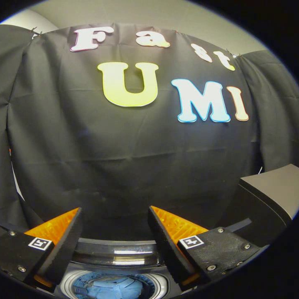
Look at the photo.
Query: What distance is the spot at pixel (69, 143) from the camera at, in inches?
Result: 21.0 in.
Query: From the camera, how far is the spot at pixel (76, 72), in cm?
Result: 49.2 cm.
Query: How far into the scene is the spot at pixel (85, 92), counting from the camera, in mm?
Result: 533 mm.
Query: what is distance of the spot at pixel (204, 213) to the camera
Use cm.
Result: 81.5 cm.
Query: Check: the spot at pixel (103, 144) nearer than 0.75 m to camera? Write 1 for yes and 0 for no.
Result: 1
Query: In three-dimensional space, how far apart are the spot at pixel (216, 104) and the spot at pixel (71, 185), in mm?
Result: 975 mm.
